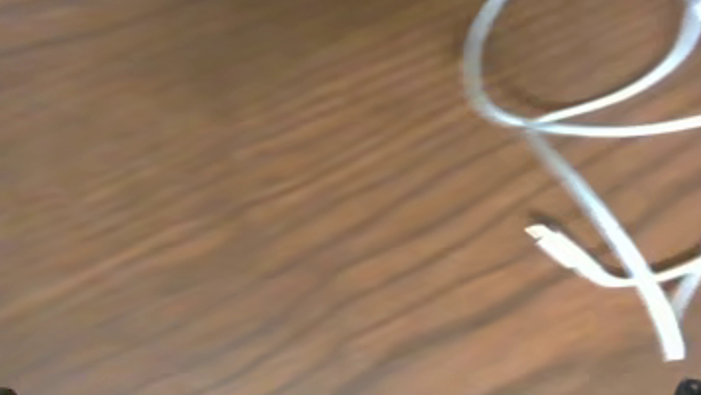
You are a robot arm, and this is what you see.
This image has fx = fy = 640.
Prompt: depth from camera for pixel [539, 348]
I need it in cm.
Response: around 24.2 cm

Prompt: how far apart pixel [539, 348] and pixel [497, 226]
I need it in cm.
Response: around 4.9 cm

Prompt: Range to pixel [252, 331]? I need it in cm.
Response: around 22.5 cm

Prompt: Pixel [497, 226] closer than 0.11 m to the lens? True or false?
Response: false

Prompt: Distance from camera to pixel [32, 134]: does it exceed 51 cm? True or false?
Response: false

